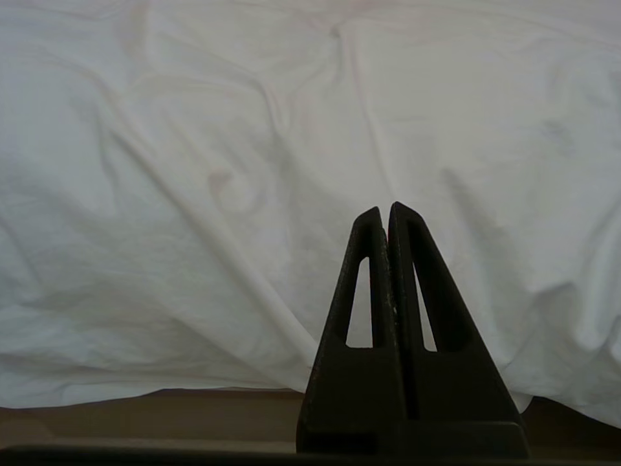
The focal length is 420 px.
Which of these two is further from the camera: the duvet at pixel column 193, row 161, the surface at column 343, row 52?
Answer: The surface at column 343, row 52.
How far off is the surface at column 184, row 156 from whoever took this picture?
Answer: 31.1 centimeters.
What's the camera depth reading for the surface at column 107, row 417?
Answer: 71.0 centimeters.
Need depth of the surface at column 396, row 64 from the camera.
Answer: 36.2 centimeters.
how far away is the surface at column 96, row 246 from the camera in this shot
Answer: 32.3 centimeters.
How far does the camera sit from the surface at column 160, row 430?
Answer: 72.5 centimeters.
